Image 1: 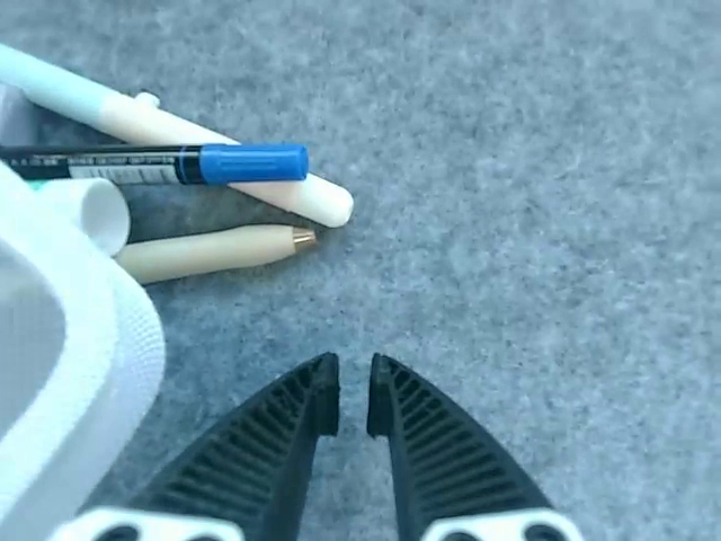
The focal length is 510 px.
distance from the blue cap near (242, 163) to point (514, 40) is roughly 8.7 cm
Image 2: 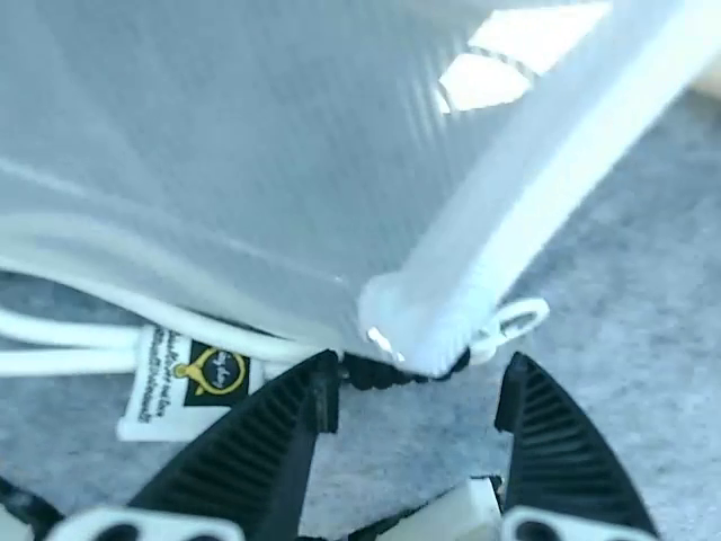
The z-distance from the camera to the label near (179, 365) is 13.2 cm.
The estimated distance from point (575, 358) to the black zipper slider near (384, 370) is 5.8 cm.
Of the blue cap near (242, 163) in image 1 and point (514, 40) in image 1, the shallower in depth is the blue cap near (242, 163) in image 1.
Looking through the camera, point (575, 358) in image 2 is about 15.0 cm away.
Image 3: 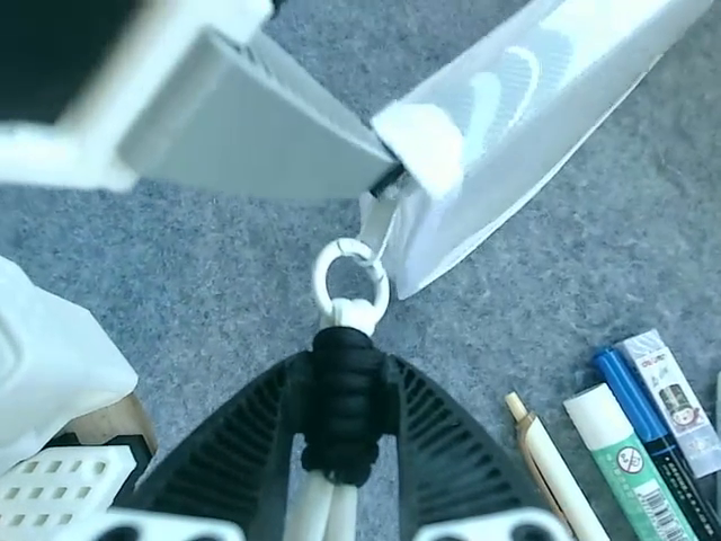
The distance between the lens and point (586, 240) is 24.7 cm.
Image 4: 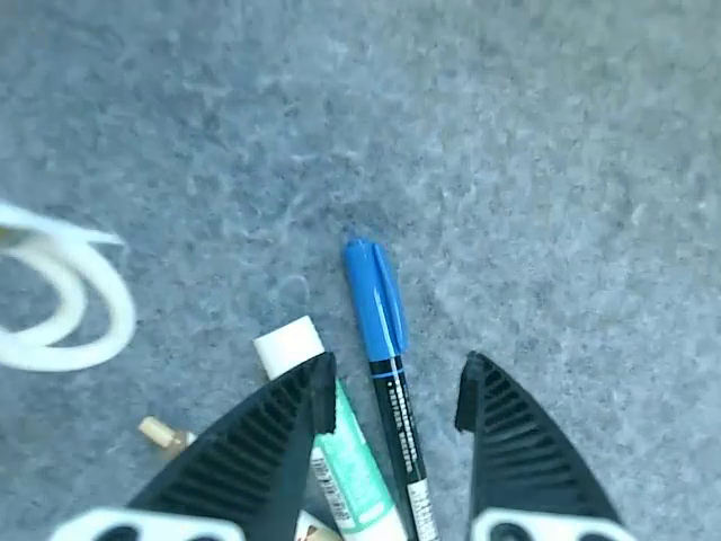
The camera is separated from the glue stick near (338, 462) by 16.0 cm.
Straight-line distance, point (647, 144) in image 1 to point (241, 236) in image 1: 11.5 cm.
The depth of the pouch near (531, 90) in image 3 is 14.4 cm.
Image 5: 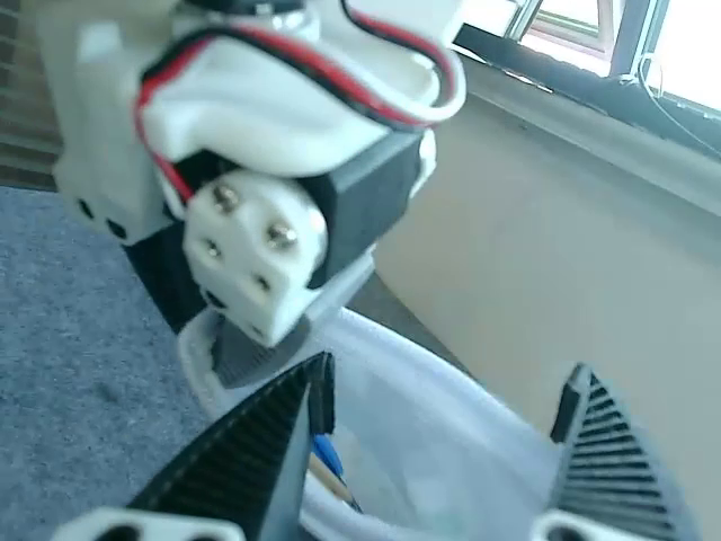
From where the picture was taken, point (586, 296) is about 42.6 cm away.
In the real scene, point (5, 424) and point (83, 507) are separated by 6.6 cm, point to point.
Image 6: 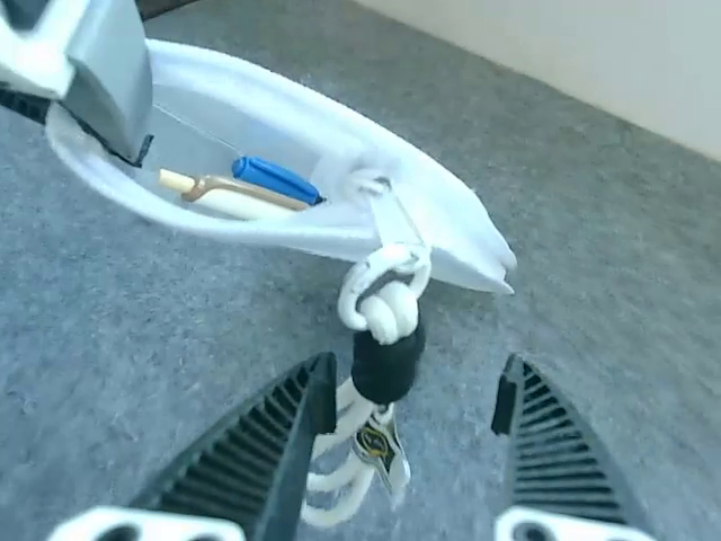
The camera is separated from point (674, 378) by 27.4 cm.
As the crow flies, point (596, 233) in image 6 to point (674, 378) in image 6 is 10.9 cm.
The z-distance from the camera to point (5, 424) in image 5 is 26.4 cm.
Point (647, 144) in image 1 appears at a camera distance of 14.3 cm.
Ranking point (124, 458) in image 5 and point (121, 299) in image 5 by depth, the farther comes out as point (121, 299) in image 5.
